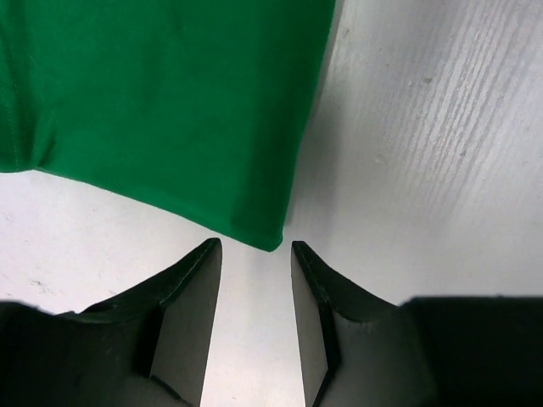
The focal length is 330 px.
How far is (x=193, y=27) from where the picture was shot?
0.472 feet

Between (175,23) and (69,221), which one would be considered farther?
(69,221)

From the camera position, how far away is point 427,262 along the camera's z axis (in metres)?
0.173

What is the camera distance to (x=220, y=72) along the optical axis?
5.96 inches

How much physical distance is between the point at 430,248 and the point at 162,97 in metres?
0.155

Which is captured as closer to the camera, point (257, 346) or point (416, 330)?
point (416, 330)

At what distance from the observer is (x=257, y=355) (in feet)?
0.784

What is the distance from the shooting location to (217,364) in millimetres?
255

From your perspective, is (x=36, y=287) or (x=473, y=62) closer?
(x=473, y=62)

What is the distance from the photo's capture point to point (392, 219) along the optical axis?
168 mm

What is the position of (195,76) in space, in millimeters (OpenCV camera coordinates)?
(-34, -62, 155)

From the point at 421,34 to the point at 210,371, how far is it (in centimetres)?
26.1

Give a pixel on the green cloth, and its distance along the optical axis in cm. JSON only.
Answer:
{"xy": [170, 109], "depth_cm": 16.5}

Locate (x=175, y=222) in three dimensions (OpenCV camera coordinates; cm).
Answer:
(-5.7, 0.9, 20.5)

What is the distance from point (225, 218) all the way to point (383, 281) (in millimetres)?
95

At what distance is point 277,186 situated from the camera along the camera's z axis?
0.172 metres

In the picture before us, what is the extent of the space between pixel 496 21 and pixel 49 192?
0.260 m

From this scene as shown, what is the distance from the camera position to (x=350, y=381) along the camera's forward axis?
61 mm
